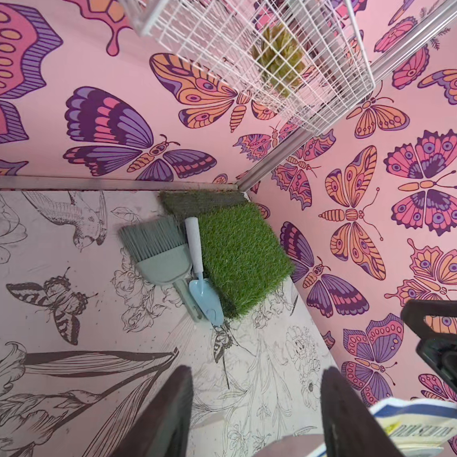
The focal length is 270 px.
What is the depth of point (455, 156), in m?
0.64
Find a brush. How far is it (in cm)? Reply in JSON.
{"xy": [154, 240], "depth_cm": 48.7}
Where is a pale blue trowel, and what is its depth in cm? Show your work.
Location: (203, 291)
Opposite edges: (185, 225), (212, 324)
Apparent size = √((212 − 185)² + (324 − 225)²) = 103 px
Actual size ≈ 18.3 cm
Distance = focal length × actual size / apparent size = 270 × 18.3 / 103 = 48.0 cm
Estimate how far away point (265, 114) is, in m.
0.63
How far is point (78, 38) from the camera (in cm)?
28.5
